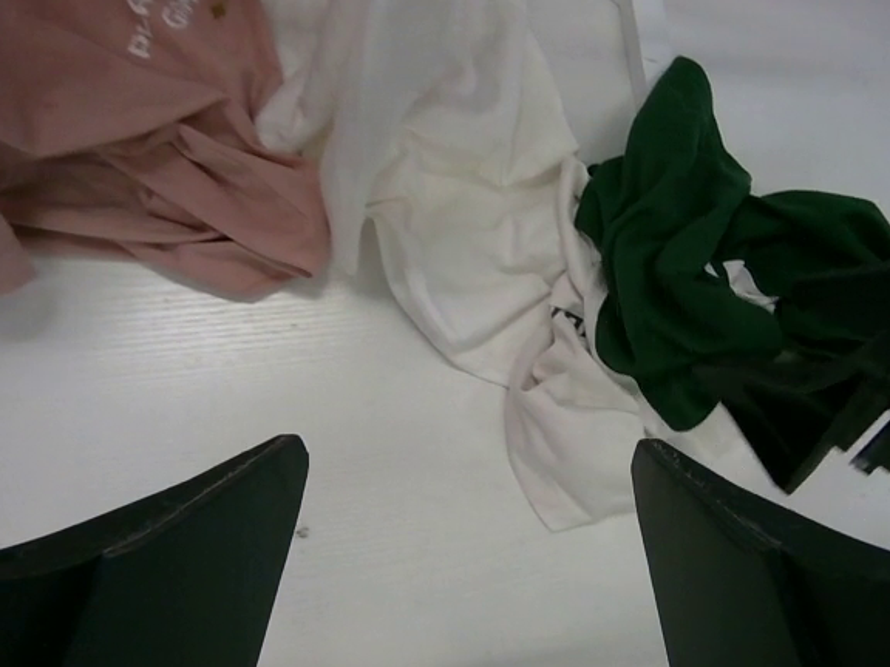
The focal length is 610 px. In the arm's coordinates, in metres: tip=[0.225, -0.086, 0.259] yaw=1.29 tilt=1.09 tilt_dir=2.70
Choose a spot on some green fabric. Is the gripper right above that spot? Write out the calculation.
Green fabric: at (668, 209)
Spot straight below the gripper: (369, 473)
Error right in the image ≈ 0.165 m
Error up in the image ≈ 0.160 m
Image right, in the arm's axes = (cos(yaw), sin(yaw)) = (cos(1.29), sin(1.29)) = (0.277, 0.961)
Image up, in the arm's axes = (-sin(yaw), cos(yaw)) = (-0.961, 0.277)
Move = error right · image right + error up · image up = 0.165 · (0.277, 0.961) + 0.160 · (-0.961, 0.277) = (-0.108, 0.203) m
Goal = tip + move = (0.225, -0.086) + (-0.108, 0.203) = (0.117, 0.117) m
Length of the move = √((-0.108)² + 0.203²) = 0.230 m
Lined up (within 0.02 m)? 0.230 ≥ 0.02, so no
